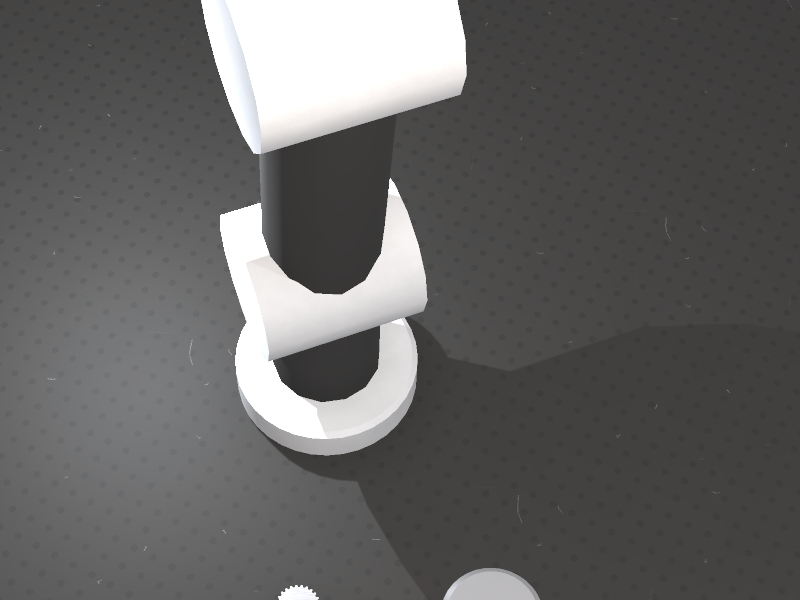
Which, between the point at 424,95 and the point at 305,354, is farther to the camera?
the point at 305,354

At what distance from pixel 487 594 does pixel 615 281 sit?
356 mm

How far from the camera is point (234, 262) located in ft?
3.674

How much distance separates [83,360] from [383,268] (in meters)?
0.305

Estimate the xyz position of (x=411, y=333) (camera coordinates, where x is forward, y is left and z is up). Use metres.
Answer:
(1.248, -0.009, -0.025)

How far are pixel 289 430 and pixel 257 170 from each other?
0.861 ft

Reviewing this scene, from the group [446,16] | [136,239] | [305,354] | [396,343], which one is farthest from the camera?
[136,239]

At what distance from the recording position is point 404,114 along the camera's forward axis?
1.397 meters

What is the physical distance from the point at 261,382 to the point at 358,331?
0.426ft

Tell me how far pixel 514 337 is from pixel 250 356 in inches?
8.24

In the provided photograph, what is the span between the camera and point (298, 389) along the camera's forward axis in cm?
120.6

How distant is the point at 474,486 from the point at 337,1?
49.6 cm

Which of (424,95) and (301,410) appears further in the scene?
(301,410)

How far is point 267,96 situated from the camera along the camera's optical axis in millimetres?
821

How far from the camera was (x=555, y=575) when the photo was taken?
118.1cm

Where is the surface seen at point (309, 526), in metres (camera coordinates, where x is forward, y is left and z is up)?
(1.198, 0.066, -0.166)

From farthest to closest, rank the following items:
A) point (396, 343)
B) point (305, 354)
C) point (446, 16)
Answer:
point (396, 343), point (305, 354), point (446, 16)

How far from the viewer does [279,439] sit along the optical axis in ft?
4.008

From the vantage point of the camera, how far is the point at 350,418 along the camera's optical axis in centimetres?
120.6

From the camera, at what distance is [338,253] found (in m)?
1.025

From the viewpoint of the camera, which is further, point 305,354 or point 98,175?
point 98,175

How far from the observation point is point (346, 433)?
1.202 meters

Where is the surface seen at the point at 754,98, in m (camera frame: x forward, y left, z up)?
(1.413, -0.306, 0.174)
